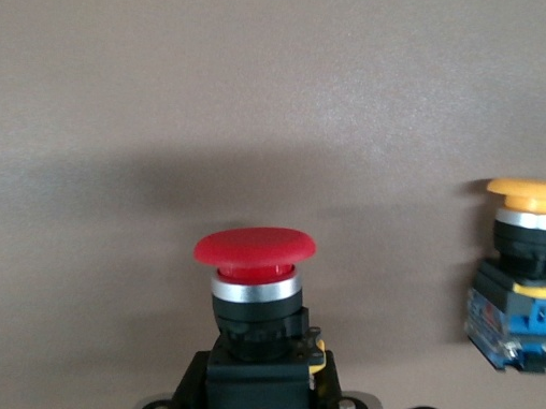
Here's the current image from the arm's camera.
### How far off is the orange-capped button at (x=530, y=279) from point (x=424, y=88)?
Straight line: 0.090 metres.

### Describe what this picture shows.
Two push buttons with mushroom-shaped caps, one red near the bottom middle and one yellow-orange at the right edge, are seen against a plain greyish-beige surface with soft shadows.

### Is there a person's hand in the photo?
No, there isn't.

